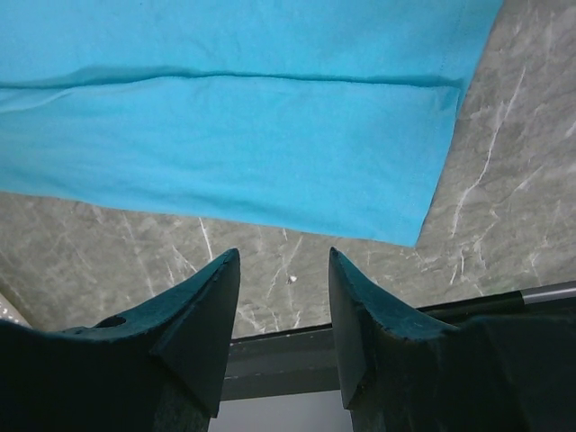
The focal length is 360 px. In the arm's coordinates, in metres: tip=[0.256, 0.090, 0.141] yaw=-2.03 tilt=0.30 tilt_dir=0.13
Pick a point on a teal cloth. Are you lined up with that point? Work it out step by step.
Teal cloth: at (299, 114)
Going straight down, the gripper lands at: (321, 135)
Error right in the picture: about -0.015 m
Error up in the picture: about 0.015 m
Picture right, in the arm's axes = (cos(yaw), sin(yaw)) = (cos(-2.03), sin(-2.03)) = (-0.443, -0.896)
Picture up, in the arm's axes = (-sin(yaw), cos(yaw)) = (0.896, -0.443)
Move = error right * picture right + error up * picture up = -0.015 * (-0.443, -0.896) + 0.015 * (0.896, -0.443) = (0.020, 0.007) m
Goal = tip + move = (0.256, 0.090) + (0.020, 0.007) = (0.276, 0.097) m
Length of the move = sqrt(0.020^2 + 0.007^2) = 0.021 m
Lined up (within 0.02 m)? 0.021 >= 0.02, so no
